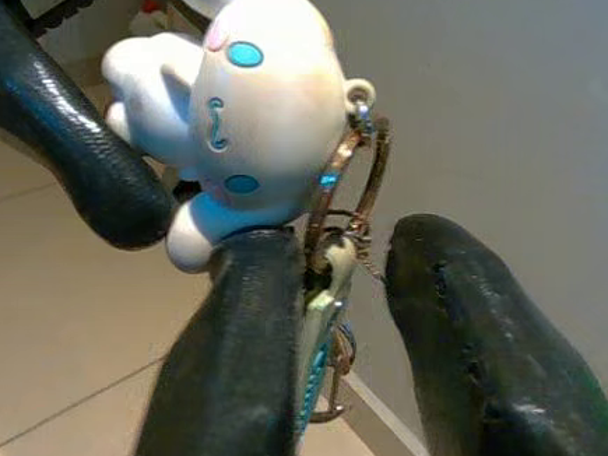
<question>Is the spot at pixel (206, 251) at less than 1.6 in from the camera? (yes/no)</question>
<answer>No.</answer>
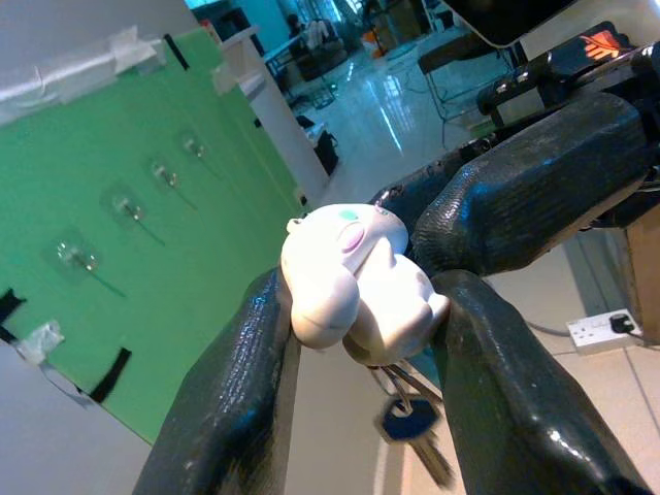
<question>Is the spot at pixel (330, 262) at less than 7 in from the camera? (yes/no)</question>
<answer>Yes.</answer>
